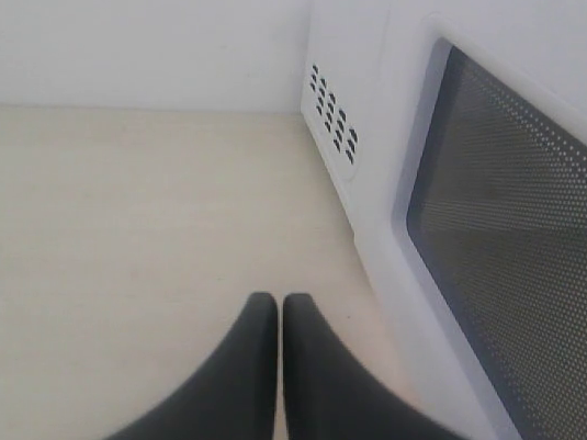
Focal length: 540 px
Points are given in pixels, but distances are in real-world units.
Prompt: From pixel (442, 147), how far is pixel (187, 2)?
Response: ~0.39 metres

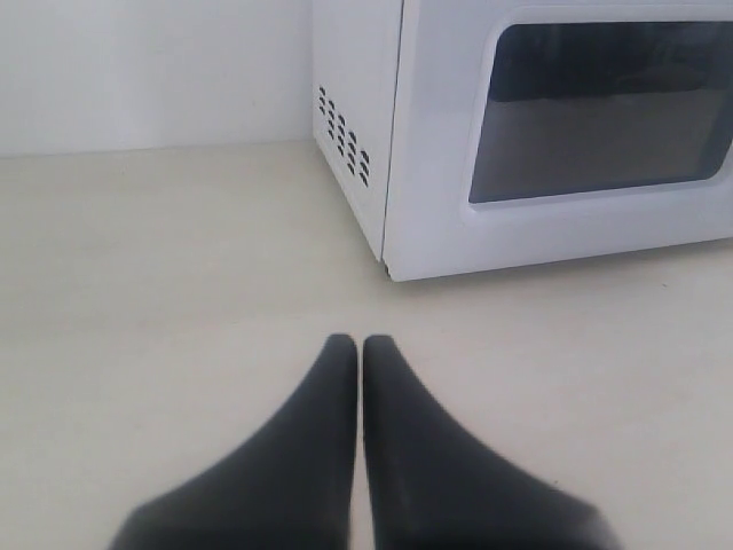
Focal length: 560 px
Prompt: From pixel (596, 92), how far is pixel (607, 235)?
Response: ~0.13 metres

